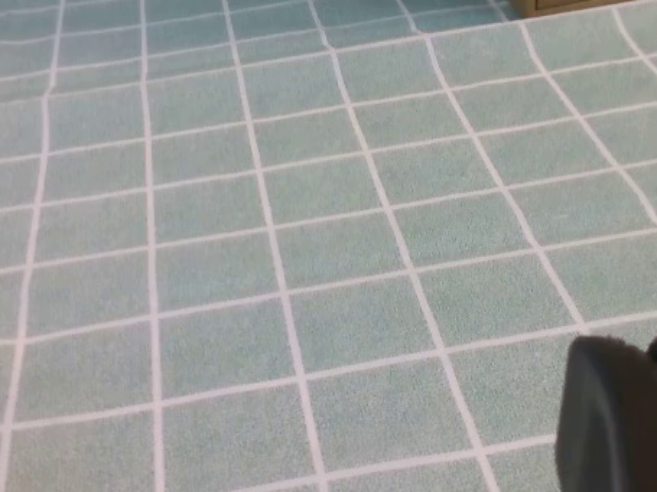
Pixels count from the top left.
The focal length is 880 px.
Question: whether the surface at (303,447) is farther from the viewer than the surface at (419,13)
True or false?
Answer: false

Question: Determine whether the surface at (231,404) is positioned farther from the camera than the surface at (49,256). True or false?
Answer: false

Question: i need the depth for the surface at (6,388)
In centimeters, please. Number only.
Answer: 29.0

